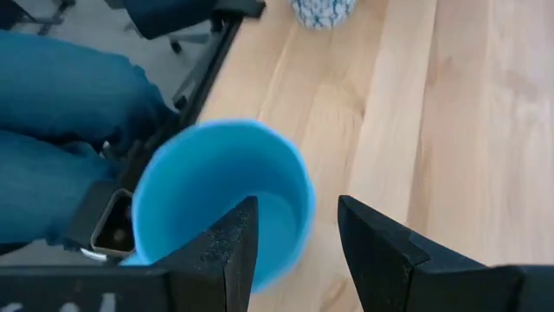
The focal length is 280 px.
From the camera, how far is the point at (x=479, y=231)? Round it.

about 18 cm

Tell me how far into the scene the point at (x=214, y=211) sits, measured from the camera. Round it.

about 18 cm

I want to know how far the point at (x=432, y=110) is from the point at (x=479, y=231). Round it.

about 10 cm

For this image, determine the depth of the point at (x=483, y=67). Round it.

about 24 cm

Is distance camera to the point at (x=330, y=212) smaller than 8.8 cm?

nope

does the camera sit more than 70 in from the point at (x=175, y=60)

nope

